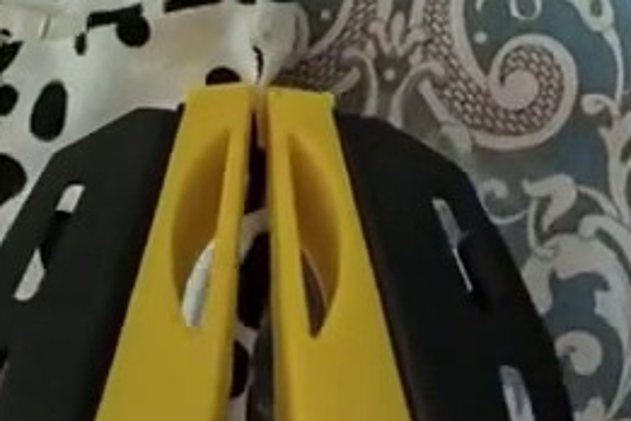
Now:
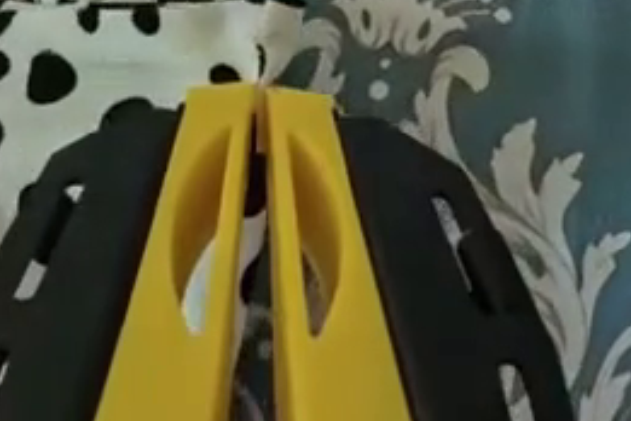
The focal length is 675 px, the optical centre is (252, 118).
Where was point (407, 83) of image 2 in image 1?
out of view
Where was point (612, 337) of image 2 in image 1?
out of view
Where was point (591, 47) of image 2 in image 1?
out of view
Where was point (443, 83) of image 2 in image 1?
out of view
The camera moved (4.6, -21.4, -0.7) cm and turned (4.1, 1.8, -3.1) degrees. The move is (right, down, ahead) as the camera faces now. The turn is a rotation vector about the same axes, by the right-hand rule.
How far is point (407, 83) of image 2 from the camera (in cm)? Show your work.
In image 1: out of view, so can't triangulate
Estimated depth: about 31.1 cm
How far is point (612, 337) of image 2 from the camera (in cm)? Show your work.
In image 1: out of view, so can't triangulate
Estimated depth: about 25.9 cm
